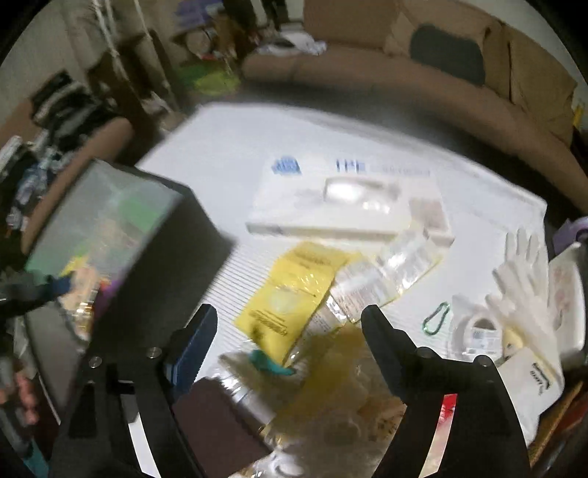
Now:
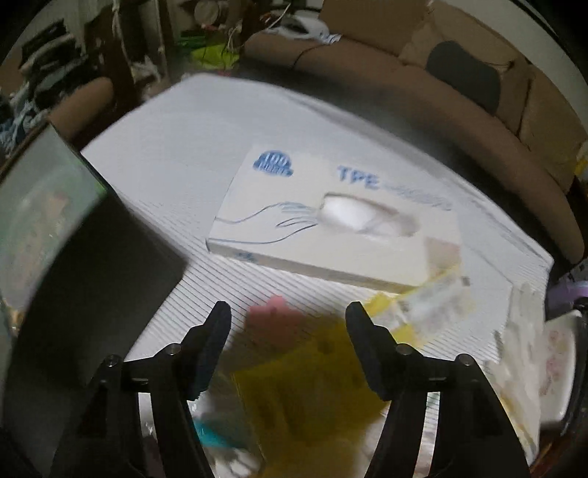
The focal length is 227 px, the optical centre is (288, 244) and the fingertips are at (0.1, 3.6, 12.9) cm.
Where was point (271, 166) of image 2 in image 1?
[284, 166]
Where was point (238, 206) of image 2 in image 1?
[264, 198]
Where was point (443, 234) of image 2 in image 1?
[423, 195]
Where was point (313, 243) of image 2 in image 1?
[322, 215]
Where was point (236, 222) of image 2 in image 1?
[264, 209]
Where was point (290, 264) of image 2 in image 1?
[308, 231]
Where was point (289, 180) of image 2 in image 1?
[298, 175]
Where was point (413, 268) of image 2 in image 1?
[401, 222]
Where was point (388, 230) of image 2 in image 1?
[378, 198]
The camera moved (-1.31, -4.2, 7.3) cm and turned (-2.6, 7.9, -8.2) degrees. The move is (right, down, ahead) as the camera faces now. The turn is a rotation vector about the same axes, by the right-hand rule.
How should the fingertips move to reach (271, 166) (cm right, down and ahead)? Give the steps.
Match in image 1: (284, 166)
Lens distortion: too large to triangulate
Estimated depth ≈ 22.0 cm
Right of the camera ≈ -1.7 cm
Down from the camera ≈ -8.0 cm
From the fingertips = (right, down, depth) - fingertips = (-1.7, -8.0, 22.0) - (0.1, 3.6, 12.9) = (-1.8, -11.6, 9.1) cm
Is that point where the fingertips would close? no
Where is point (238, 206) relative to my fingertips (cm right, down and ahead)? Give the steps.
Match in image 1: (264, 198)
Lens distortion: small
Corrected for the turn = (264, 198) rotated by (2.6, -7.9, 8.2) degrees = (239, 181)
Parallax in y = 181 - 206 = -25 px
Pixels from centre = 181 - 244 = -63 px
Depth = (focal length * move down - pixels from centre * move ahead) / parallax = (227 * (-4.2) - (-63) * 7.3) / (-25) = (-953.4 - (-459.9)) / (-25) = -493.5 / (-25) = 19.7 cm
Right of the camera ≈ -4.5 cm
Down from the camera ≈ -3.4 cm
From the fingertips = (right, down, depth) - fingertips = (-4.5, -3.4, 19.7) - (0.1, 3.6, 12.9) = (-4.6, -7.0, 6.8) cm
Is that point where the fingertips would close? no
